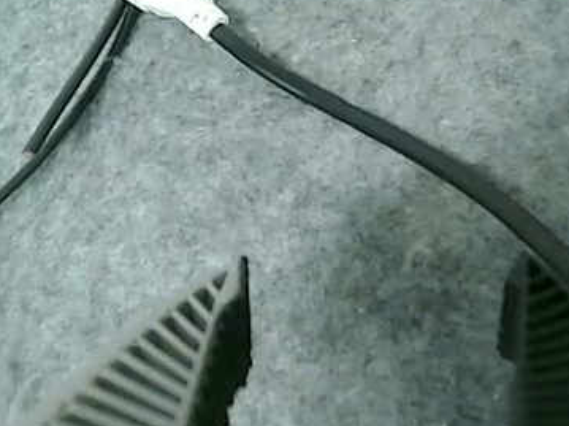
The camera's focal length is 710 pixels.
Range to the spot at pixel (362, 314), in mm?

152 mm

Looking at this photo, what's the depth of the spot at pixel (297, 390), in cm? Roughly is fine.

15 cm

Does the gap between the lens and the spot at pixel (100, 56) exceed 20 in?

nope

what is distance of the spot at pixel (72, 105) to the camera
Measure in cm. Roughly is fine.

20 cm

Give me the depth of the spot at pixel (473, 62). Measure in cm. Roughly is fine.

16 cm

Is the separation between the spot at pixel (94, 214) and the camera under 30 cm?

yep

